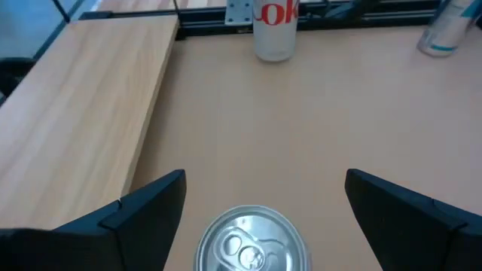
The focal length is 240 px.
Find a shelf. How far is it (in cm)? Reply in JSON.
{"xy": [83, 98], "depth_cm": 31.6}
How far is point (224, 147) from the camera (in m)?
0.309
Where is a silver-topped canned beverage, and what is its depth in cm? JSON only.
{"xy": [252, 245], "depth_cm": 13.1}
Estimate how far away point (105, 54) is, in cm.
36.9
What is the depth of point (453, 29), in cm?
36.8
